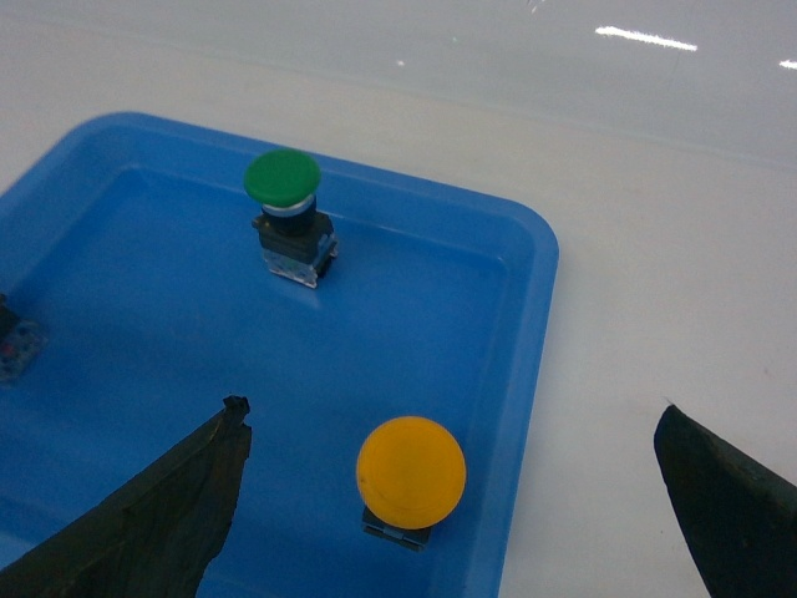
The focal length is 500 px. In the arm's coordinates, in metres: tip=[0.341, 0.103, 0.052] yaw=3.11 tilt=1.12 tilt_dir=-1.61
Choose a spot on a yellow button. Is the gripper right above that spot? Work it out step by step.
Yellow button: pixel (411, 461)
Going straight down, the gripper lands at: (432, 514)
Gap right in the image ≈ -0.008 m
Gap up in the image ≈ 0.018 m
Image right, in the arm's axes = (cos(yaw), sin(yaw)) = (cos(3.11), sin(3.11)) = (-1.000, 0.032)
Image up, in the arm's axes = (-sin(yaw), cos(yaw)) = (-0.032, -1.000)
Move = gap right × image right + gap up × image up = -0.008 × (-1.000, 0.032) + 0.018 × (-0.032, -1.000) = (0.007, -0.018) m
Goal = tip + move = (0.341, 0.103) + (0.007, -0.018) = (0.348, 0.085) m
Distance to move = √(0.007² + (-0.018)²) = 0.019 m
Lined up (within 0.02 m)? 0.019 < 0.02, so yes
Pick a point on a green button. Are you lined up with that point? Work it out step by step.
Green button: pixel (280, 177)
Going straight down, the gripper lands at: (432, 514)
Gap right in the image ≈ -0.074 m
Gap up in the image ≈ 0.155 m
Image right, in the arm's axes = (cos(yaw), sin(yaw)) = (cos(3.11), sin(3.11)) = (-1.000, 0.032)
Image up, in the arm's axes = (-sin(yaw), cos(yaw)) = (-0.032, -1.000)
Move = gap right × image right + gap up × image up = -0.074 × (-1.000, 0.032) + 0.155 × (-0.032, -1.000) = (0.069, -0.157) m
Goal = tip + move = (0.341, 0.103) + (0.069, -0.157) = (0.410, -0.054) m
Distance to move = √(0.069² + (-0.157)²) = 0.171 m
Lined up (within 0.02 m)? 0.171 ≥ 0.02, so no
